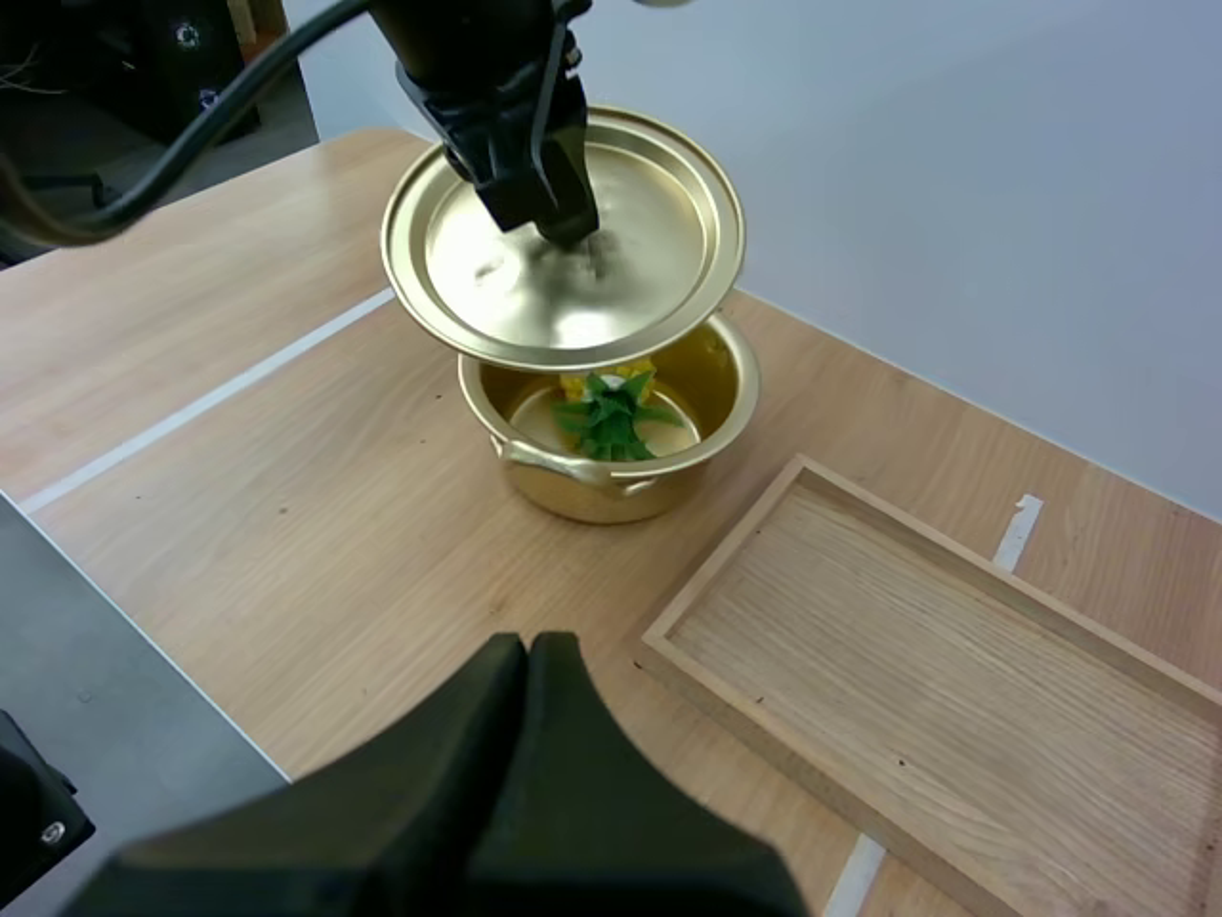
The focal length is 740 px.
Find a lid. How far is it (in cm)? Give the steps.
Pixel: (506, 297)
Opposite edges: (394, 287), (739, 203)
Size in pixels = √((739 - 394)² + (287 - 203)²) = 355 px
True size ≈ 17.1 cm
Depth = focal length · true size / size in pixels = 740 · 17.1 / 355 = 35.6 cm
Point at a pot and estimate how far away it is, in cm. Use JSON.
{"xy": [707, 371], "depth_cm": 45.5}
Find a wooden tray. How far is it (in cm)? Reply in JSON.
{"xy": [1033, 759], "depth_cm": 34.2}
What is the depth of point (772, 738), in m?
0.328
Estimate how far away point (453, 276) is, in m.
0.347
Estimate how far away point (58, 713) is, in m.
1.044
